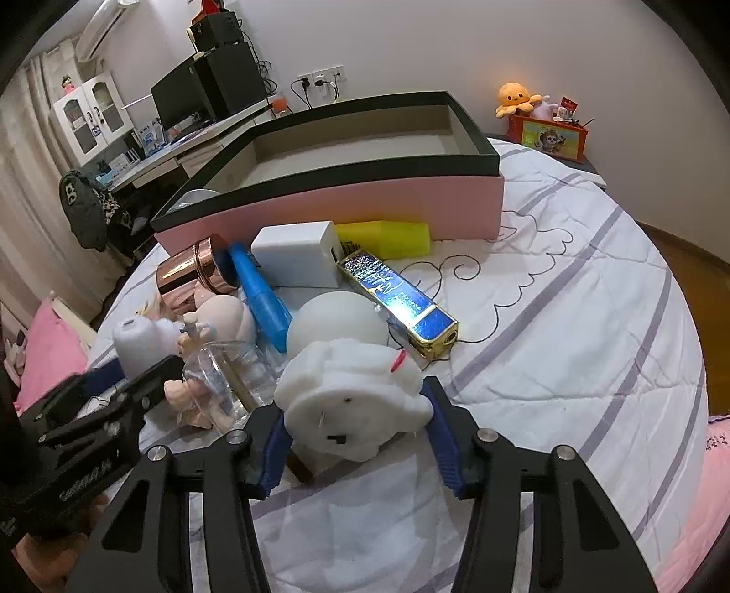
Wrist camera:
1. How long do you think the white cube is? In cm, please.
Approximately 5.6 cm.
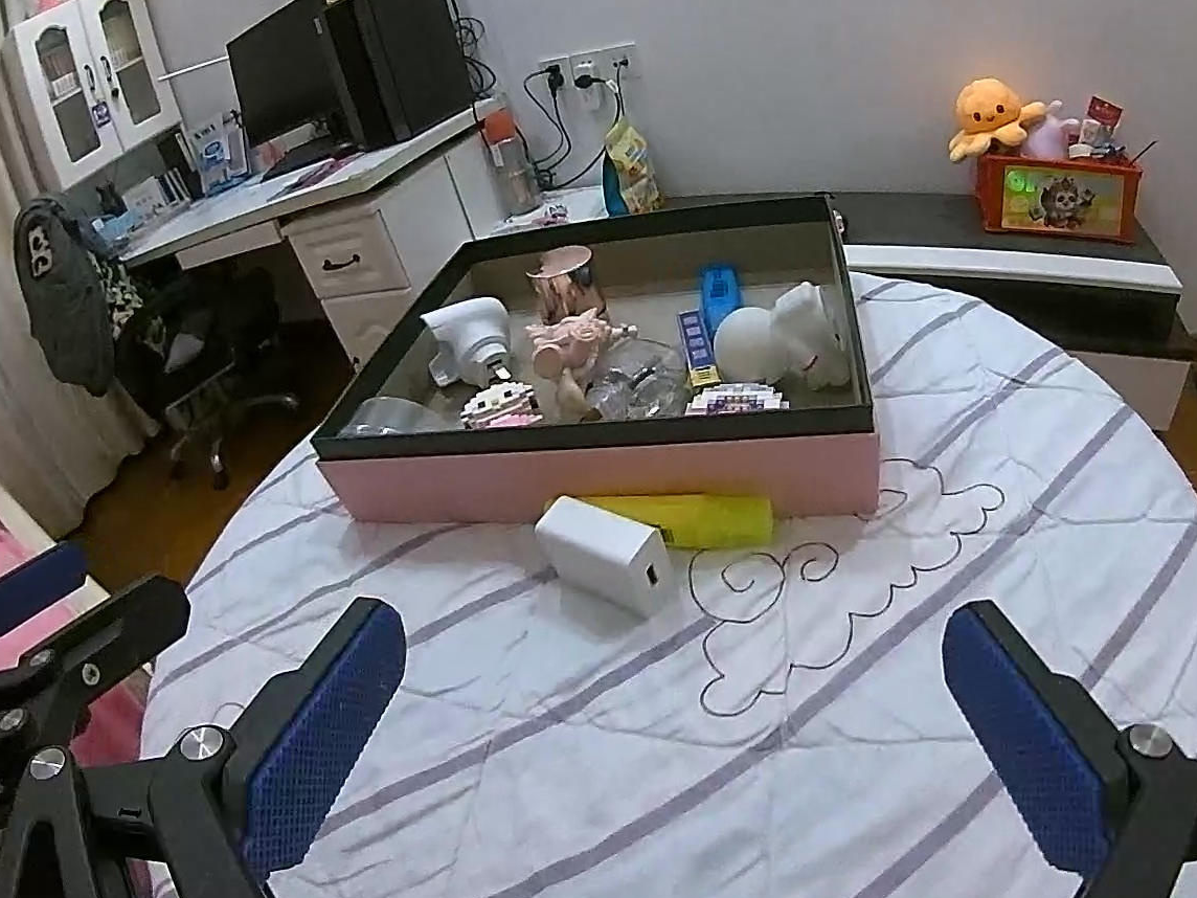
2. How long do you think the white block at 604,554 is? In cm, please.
Approximately 6.2 cm.
